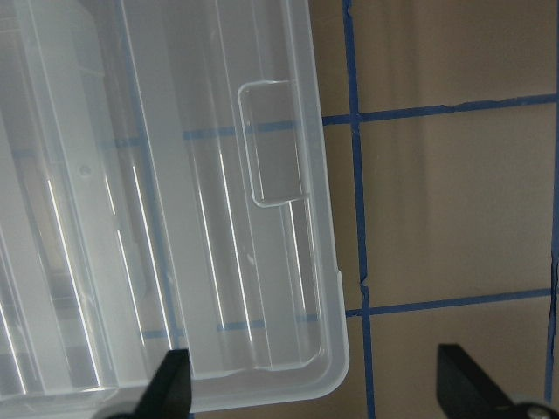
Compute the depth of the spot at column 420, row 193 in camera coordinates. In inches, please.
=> Depth: 19.1 inches.
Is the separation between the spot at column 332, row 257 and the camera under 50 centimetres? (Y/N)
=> Y
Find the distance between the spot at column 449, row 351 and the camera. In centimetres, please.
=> Around 13.7 centimetres.
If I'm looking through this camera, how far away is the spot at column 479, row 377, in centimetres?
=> Estimated at 12.0 centimetres.
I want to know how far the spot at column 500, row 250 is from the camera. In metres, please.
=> About 0.503 metres from the camera.
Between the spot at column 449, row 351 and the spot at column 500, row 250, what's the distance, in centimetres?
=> The distance is about 42.4 centimetres.
